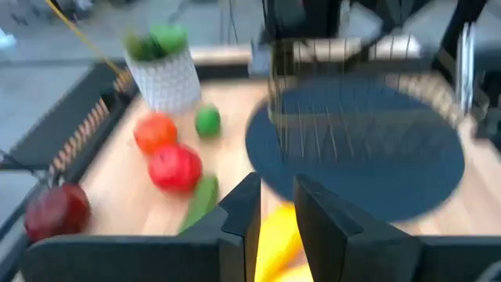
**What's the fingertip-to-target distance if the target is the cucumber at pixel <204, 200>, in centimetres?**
27.8 centimetres.

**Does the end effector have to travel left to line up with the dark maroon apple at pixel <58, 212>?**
Yes.

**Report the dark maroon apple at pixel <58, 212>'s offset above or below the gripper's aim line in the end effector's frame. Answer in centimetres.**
Down: 15.2 centimetres.

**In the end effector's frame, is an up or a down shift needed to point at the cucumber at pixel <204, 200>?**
Down.

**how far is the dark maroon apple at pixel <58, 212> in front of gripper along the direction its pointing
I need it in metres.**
0.195 metres.

